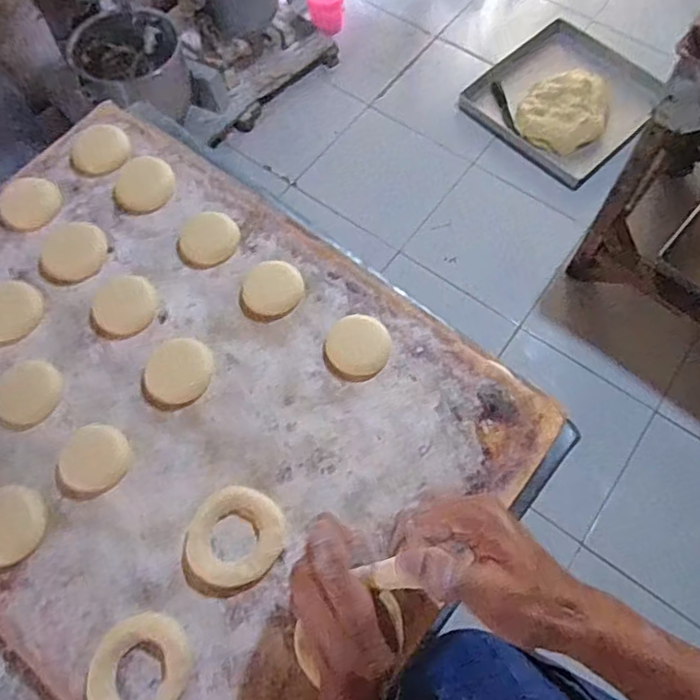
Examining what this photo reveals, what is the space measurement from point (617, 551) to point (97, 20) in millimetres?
1893

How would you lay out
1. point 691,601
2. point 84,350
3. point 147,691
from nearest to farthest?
point 147,691 < point 84,350 < point 691,601

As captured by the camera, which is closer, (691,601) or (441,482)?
(441,482)

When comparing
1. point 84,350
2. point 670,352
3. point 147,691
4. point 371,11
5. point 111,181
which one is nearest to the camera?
point 147,691

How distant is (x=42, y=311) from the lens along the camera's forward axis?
570 millimetres

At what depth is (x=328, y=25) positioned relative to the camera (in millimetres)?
2166

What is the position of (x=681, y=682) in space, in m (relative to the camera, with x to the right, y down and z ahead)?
(0.179, 0.180, 0.315)

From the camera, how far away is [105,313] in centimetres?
56.5

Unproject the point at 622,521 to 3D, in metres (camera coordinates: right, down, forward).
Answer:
(0.635, 0.400, 1.355)

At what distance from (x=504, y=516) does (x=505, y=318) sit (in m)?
1.277

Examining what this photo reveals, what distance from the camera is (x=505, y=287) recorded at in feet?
5.208

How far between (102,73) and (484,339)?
4.268 feet

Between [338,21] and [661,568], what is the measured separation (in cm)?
208.2

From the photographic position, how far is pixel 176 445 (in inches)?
20.29

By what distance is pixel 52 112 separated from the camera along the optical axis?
5.976 feet

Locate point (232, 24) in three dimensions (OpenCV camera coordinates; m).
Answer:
(-0.371, -1.032, 1.843)

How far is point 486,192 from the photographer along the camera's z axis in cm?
171.7

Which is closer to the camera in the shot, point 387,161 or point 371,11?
point 387,161

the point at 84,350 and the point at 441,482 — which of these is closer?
the point at 441,482

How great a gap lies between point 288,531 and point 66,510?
19.0 centimetres

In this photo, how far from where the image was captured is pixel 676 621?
4.230ft

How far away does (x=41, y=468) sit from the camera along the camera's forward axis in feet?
1.664

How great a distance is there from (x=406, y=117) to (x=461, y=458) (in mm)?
1646
